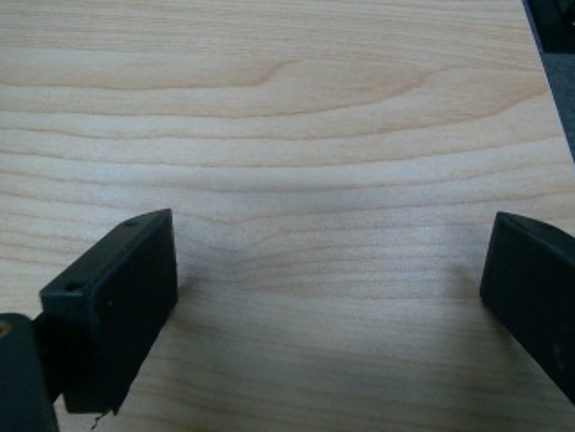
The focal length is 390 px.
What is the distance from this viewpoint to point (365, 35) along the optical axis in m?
0.147

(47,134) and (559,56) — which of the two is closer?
(47,134)

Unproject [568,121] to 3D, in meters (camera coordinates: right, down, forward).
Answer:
(0.690, -0.231, 0.944)

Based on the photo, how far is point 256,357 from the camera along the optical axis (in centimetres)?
9.5

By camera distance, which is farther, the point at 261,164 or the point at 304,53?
the point at 304,53

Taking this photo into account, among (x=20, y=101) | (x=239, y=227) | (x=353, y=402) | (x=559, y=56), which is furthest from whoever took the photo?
(x=559, y=56)

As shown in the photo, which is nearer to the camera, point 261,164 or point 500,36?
point 261,164

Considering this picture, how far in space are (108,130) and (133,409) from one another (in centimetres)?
8.5

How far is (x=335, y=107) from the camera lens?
0.430 feet

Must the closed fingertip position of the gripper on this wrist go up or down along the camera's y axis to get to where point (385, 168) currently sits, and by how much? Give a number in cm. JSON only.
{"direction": "up", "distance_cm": 2.1}

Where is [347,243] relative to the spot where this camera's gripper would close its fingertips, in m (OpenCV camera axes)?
(0.007, 0.001, -0.004)

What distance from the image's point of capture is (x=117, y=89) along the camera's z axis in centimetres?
13.6

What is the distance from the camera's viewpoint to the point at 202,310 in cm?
10.0

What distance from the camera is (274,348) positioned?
9.6cm

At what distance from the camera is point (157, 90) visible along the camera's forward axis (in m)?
0.136

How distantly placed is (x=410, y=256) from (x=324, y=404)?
0.144 ft

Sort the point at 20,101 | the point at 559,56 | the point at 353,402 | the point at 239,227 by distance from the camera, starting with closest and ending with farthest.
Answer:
the point at 353,402 < the point at 239,227 < the point at 20,101 < the point at 559,56

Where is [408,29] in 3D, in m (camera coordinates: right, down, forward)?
(0.046, -0.071, 0.148)

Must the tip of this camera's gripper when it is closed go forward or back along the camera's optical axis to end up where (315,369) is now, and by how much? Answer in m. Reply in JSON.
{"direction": "back", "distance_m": 0.019}

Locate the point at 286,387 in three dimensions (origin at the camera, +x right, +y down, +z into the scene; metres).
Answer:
(0.000, 0.040, 0.091)

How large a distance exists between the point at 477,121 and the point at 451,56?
0.030 meters

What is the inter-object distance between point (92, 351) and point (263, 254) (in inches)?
2.08

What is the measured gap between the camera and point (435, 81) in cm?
13.6

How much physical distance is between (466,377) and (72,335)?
0.084 meters

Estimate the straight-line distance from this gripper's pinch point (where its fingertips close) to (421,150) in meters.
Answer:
0.043

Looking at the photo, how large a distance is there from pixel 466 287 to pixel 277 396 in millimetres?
56

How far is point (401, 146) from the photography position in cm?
12.3
